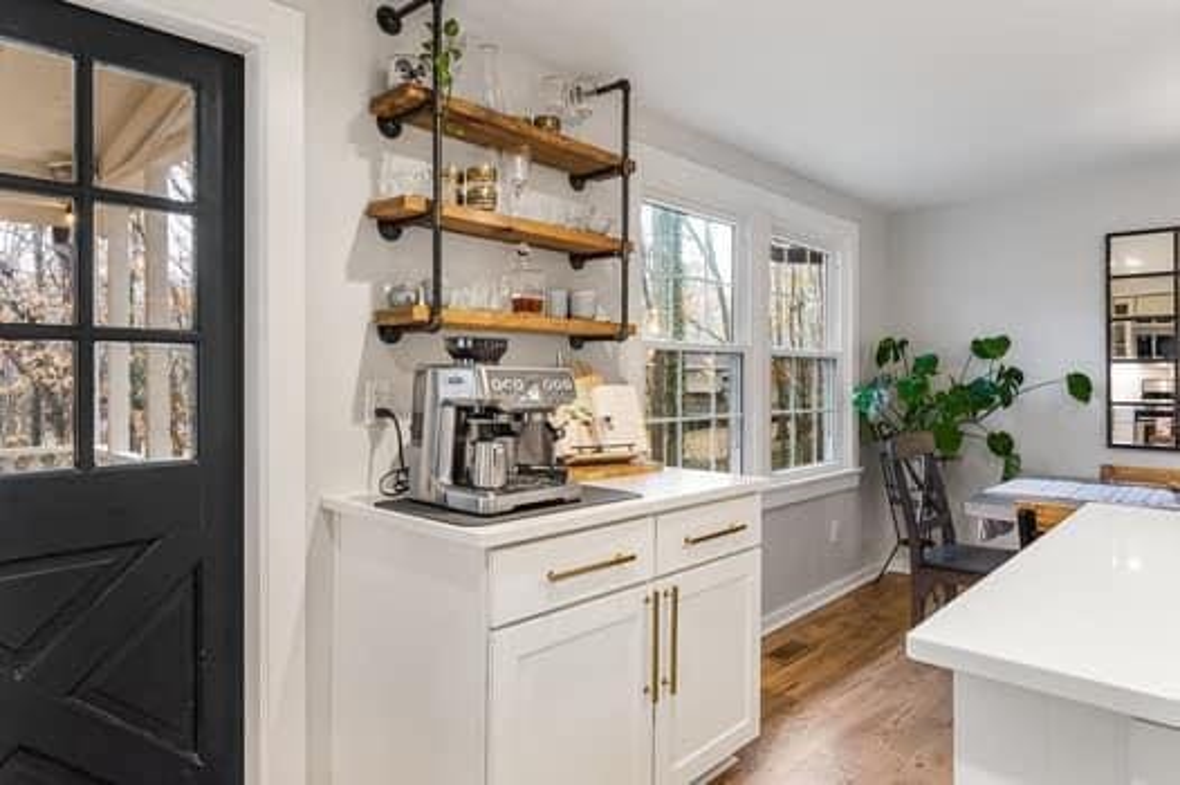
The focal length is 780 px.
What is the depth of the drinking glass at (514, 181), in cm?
231.8
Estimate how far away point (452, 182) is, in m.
2.184
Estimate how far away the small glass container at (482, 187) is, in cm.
219.7
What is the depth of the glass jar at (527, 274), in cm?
242.8
